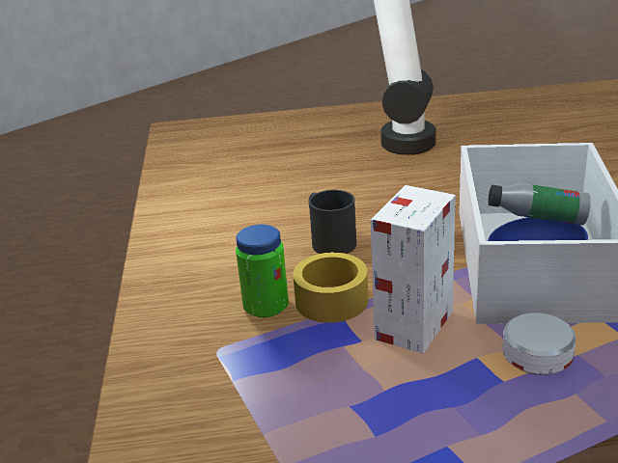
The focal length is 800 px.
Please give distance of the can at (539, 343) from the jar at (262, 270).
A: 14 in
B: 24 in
A
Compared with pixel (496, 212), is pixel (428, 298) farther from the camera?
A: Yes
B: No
B
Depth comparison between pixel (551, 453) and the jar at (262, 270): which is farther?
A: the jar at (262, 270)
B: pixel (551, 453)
A
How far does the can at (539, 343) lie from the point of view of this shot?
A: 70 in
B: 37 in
B
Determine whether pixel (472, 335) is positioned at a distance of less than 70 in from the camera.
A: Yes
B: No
A
